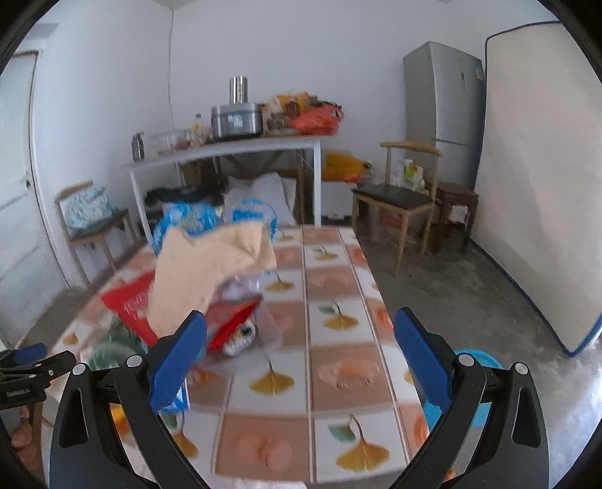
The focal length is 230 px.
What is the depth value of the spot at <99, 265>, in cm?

130.1

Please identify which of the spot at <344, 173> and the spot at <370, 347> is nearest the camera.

spot at <370, 347>

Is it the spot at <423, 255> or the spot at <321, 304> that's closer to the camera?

spot at <321, 304>

